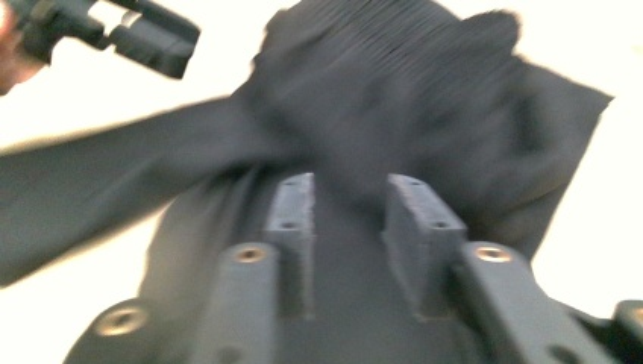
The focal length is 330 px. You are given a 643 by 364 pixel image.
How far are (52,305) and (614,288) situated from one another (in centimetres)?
31.4

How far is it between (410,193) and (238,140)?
0.574ft

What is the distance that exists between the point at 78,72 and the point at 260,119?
0.194m

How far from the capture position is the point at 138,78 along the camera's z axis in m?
0.292

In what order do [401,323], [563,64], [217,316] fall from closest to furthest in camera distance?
[217,316], [401,323], [563,64]

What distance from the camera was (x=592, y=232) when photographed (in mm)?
190

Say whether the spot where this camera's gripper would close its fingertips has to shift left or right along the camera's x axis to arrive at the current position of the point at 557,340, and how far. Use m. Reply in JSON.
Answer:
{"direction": "right", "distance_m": 0.025}

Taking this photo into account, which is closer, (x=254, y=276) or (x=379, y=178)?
(x=254, y=276)

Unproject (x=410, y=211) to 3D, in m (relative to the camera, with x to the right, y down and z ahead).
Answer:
(0.022, 0.007, 0.080)

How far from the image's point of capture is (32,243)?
20.8 centimetres

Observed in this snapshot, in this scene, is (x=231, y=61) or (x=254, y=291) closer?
(x=254, y=291)

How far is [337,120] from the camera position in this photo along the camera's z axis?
23.2 cm

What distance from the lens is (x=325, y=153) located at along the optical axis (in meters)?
0.227

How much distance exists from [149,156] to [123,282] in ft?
0.280

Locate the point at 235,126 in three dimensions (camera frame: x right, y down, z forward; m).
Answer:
(-0.064, -0.041, 0.247)

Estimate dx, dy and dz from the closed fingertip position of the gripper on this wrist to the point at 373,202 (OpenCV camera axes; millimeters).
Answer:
(25, 7, 97)

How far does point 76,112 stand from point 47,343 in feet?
0.588

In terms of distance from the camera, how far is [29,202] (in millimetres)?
222

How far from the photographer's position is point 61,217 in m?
0.213

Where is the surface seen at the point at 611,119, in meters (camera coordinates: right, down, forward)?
(0.207, -0.044, 0.233)

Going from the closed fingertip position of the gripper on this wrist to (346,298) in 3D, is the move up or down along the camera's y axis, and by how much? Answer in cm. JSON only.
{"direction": "down", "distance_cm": 5.7}

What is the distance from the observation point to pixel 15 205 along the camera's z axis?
0.222 m

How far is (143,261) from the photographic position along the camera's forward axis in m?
0.205

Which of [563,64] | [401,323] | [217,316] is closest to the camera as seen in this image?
[217,316]

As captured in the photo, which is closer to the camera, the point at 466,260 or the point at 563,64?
the point at 466,260

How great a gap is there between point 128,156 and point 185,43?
0.296 ft

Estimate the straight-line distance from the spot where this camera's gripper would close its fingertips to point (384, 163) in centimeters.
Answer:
11.0
